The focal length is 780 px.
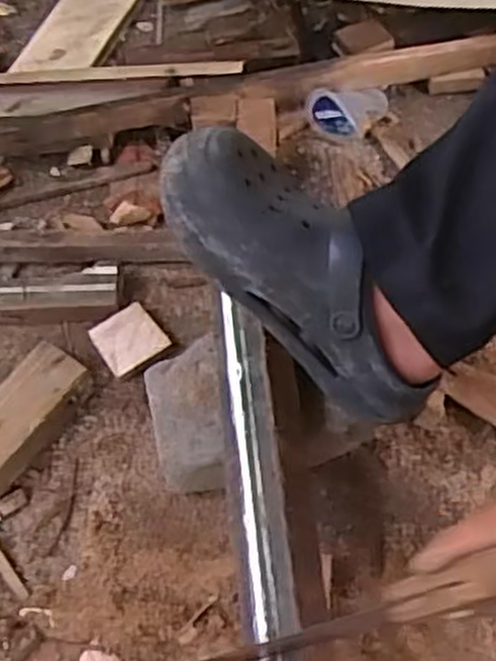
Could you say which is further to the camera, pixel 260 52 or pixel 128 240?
pixel 260 52

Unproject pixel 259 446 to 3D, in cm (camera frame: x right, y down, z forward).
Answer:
(0.8, 8.3, 55.8)

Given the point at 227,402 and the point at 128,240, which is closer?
the point at 227,402

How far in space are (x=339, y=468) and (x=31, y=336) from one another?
32.3cm

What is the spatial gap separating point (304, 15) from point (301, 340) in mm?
544

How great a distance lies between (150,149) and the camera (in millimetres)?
873

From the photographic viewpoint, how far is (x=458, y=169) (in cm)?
54.3

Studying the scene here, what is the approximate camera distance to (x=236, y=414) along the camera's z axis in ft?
1.925

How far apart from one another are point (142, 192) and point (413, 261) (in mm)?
382

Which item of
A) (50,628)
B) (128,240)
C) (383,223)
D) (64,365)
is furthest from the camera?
(128,240)

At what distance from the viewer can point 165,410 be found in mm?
633

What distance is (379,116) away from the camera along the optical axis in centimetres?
87.5

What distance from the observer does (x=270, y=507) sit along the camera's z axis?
53.1 cm

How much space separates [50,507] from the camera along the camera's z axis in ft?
2.210

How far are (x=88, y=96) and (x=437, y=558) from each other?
662 mm

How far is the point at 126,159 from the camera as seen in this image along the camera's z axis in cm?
86.3

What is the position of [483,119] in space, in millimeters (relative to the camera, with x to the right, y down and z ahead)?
(159, -143, 538)

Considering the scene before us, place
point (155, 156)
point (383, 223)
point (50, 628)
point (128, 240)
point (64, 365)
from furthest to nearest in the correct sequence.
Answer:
point (155, 156), point (128, 240), point (64, 365), point (50, 628), point (383, 223)

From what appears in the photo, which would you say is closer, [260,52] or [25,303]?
[25,303]

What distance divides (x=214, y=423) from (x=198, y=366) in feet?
0.170

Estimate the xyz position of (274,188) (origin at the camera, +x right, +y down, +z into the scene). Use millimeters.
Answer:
(19, -105, 575)

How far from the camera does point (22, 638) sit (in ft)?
2.014

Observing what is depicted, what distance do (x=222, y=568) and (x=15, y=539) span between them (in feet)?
0.605
